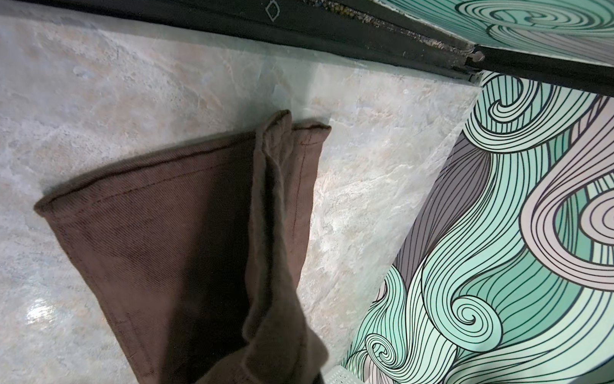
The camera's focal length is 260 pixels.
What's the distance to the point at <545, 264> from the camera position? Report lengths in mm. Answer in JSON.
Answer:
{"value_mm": 471}
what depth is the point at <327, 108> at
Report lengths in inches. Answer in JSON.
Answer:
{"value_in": 9.8}
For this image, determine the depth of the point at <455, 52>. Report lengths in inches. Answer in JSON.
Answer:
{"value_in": 18.0}
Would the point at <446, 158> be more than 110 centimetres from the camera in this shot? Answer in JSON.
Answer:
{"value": false}
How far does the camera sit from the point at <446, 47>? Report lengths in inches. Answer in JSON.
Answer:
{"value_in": 17.2}
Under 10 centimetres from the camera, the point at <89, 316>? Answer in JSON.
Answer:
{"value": false}
